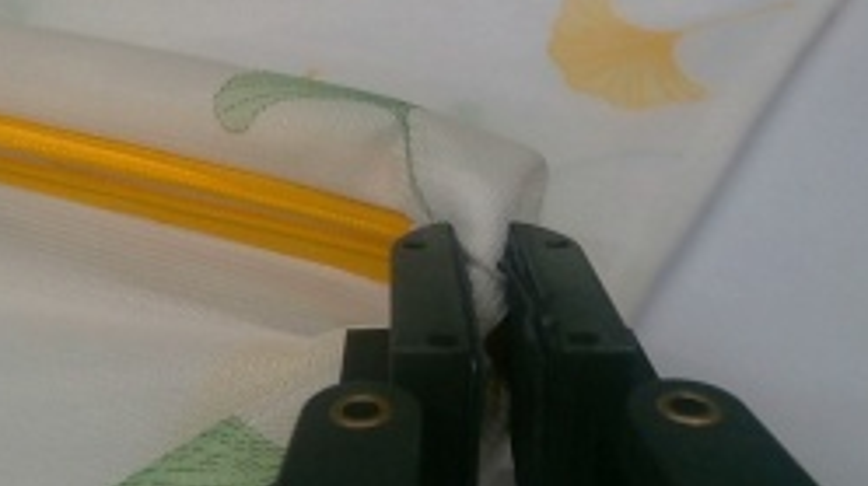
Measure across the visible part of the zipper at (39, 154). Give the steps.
True size ~ 1.4 cm
Opposite edges: (30, 190), (46, 129)
Apparent size = sqrt((46 - 30)**2 + (190 - 129)**2) = 63 px
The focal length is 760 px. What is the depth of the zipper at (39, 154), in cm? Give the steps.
Distance from the camera = focal length * true size / apparent size = 760 * 1.4 / 63 = 16.9 cm
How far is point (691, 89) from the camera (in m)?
0.187
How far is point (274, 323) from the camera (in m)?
0.146
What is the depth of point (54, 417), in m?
0.131
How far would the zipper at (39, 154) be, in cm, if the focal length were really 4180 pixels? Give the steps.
Distance from the camera = focal length * true size / apparent size = 4180 * 1.4 / 63 = 92.9 cm
